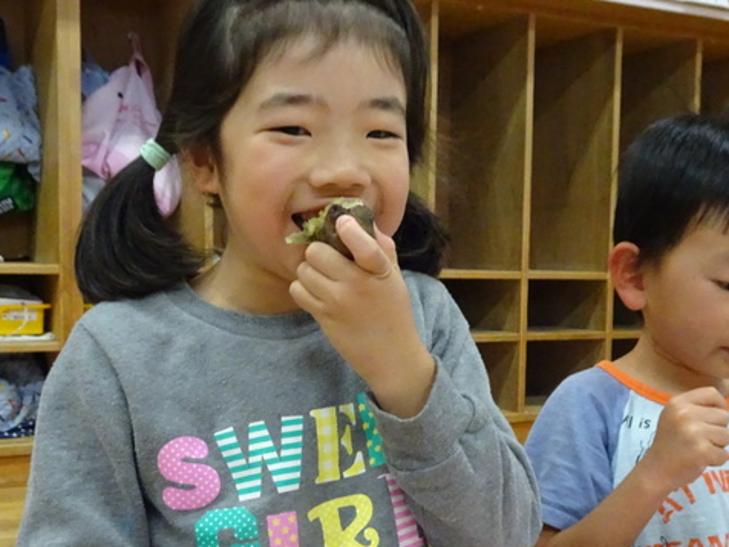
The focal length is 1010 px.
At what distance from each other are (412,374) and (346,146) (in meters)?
0.19

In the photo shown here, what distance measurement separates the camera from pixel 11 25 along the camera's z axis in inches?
129

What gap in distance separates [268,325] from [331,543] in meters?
0.19

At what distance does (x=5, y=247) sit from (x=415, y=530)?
8.98 feet

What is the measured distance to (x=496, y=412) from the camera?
822 mm

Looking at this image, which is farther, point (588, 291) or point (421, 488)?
point (588, 291)

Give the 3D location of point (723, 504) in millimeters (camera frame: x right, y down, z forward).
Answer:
(373, 239, 1010)

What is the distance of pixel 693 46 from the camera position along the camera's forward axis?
375cm

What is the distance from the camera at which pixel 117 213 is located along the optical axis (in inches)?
35.1

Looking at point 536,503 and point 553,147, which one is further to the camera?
point 553,147

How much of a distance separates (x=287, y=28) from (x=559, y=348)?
3.12 meters

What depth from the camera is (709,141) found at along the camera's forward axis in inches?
41.5

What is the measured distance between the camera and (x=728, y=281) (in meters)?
1.00

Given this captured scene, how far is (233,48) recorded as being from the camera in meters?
0.82

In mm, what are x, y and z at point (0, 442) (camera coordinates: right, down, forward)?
(-991, 464, 2792)

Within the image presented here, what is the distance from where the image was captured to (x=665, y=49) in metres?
3.91

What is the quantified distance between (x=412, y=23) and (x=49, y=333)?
2.26 metres

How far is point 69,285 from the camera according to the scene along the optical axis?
2.90 metres

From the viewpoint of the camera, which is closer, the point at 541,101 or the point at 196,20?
the point at 196,20

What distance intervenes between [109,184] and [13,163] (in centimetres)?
217

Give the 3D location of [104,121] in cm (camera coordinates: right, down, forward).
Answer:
(-73, -42, 297)

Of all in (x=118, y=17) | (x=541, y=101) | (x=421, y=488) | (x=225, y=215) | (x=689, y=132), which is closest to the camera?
(x=421, y=488)

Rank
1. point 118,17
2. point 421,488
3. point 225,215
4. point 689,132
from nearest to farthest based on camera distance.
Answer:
point 421,488, point 225,215, point 689,132, point 118,17
